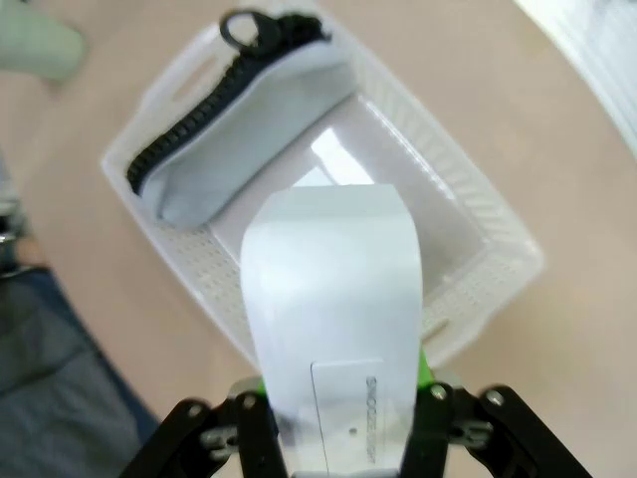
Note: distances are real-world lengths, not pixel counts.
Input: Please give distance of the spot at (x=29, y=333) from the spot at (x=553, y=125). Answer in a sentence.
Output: The estimated distance from the spot at (x=553, y=125) to the spot at (x=29, y=333) is 23.3 inches.
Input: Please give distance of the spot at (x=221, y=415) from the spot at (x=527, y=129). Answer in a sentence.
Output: The estimated distance from the spot at (x=527, y=129) to the spot at (x=221, y=415) is 12.5 inches.
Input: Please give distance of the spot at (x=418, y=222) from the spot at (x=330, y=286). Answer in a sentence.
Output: The estimated distance from the spot at (x=330, y=286) to the spot at (x=418, y=222) is 8.9 inches.
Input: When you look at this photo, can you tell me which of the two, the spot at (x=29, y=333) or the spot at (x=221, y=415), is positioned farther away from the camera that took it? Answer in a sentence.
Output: Seen from the camera, of the spot at (x=29, y=333) and the spot at (x=221, y=415) the further one is the spot at (x=29, y=333).
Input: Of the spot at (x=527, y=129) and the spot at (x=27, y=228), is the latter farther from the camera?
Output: Yes.
